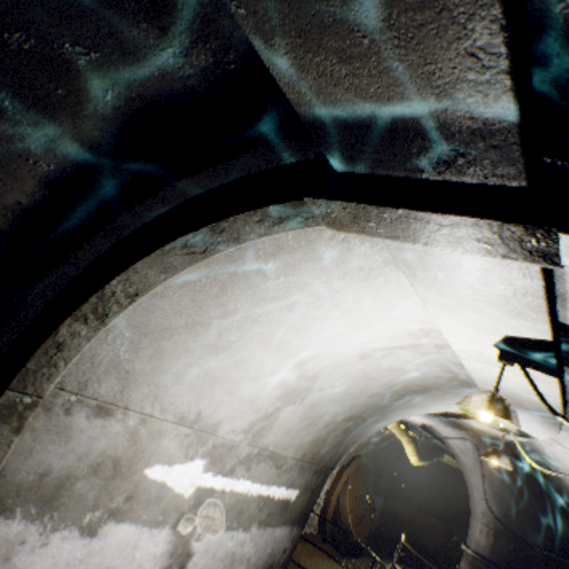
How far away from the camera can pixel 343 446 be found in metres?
7.09

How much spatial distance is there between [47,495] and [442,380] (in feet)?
13.7

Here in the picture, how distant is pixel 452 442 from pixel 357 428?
5373mm

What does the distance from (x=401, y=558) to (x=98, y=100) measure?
21726mm

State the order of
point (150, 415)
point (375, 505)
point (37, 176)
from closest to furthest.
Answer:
point (37, 176) → point (150, 415) → point (375, 505)

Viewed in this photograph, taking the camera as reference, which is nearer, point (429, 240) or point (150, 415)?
point (429, 240)

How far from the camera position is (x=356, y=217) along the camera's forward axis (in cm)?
236

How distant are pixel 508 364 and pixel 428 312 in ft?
2.26

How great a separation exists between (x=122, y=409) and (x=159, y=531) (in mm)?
1545

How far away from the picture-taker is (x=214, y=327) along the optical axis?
154 inches

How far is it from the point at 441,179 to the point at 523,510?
9.43 meters

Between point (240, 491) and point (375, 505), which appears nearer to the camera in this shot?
point (240, 491)

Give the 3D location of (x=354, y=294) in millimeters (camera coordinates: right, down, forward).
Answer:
(525, 92, 3878)

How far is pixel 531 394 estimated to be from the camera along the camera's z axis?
15.6 feet

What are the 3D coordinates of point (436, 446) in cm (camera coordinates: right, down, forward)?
(506, 544, 1693)

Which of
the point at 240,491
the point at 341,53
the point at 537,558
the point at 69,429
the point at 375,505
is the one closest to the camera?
the point at 341,53

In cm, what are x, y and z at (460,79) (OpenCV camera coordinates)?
(51, -58, 153)

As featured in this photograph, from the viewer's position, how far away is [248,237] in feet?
9.06

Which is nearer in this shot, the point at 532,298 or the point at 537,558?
the point at 532,298

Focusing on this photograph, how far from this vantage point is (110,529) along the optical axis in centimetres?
414

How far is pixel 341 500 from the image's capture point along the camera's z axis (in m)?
15.5

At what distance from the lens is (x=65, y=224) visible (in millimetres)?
2720

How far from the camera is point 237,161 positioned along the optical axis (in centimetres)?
256
